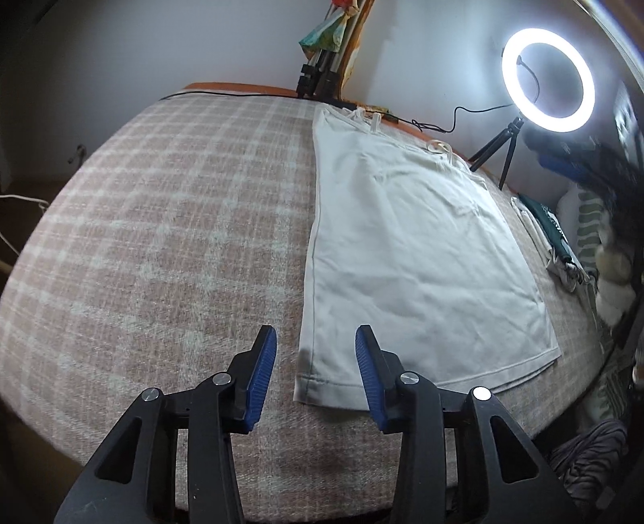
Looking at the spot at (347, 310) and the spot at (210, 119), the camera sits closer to the spot at (347, 310).
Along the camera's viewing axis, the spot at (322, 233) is 196 millimetres out.
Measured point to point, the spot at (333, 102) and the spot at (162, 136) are 317 millimetres apart.
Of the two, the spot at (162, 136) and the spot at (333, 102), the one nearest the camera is the spot at (162, 136).
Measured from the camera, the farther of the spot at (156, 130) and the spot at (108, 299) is the spot at (156, 130).
